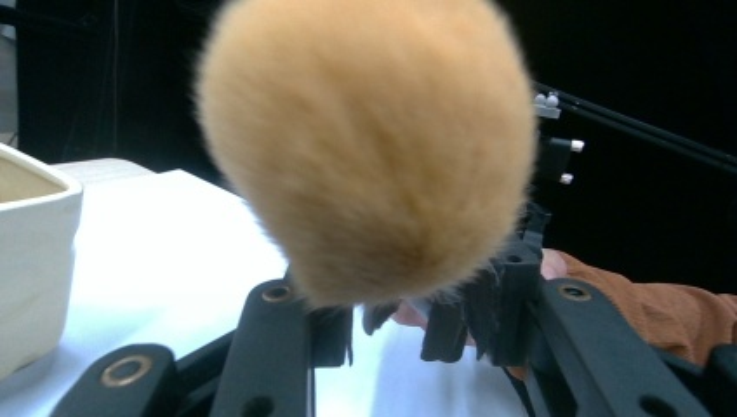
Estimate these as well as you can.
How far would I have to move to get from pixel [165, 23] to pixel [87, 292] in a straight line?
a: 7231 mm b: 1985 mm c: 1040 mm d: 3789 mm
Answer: c
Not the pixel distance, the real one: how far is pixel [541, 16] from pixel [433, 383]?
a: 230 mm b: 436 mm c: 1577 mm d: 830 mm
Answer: d
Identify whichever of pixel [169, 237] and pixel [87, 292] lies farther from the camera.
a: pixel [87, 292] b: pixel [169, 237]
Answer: b
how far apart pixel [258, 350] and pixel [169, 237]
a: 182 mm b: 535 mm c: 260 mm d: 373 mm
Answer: d
